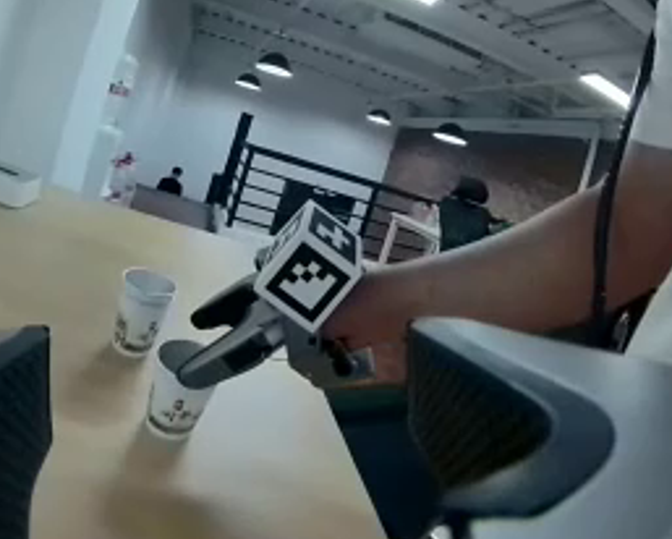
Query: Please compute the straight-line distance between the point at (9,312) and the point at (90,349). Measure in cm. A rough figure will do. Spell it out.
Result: twelve centimetres
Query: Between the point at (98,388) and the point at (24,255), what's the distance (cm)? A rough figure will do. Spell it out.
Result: thirty-three centimetres
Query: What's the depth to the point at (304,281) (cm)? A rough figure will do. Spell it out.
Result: thirty-three centimetres
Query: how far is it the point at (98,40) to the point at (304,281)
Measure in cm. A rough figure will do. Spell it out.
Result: one hundred thirty centimetres
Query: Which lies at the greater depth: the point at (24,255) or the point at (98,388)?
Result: the point at (24,255)
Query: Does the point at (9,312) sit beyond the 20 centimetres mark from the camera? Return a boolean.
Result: true
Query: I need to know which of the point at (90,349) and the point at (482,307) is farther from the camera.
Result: the point at (90,349)
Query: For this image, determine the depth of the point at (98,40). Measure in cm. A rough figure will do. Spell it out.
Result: one hundred three centimetres
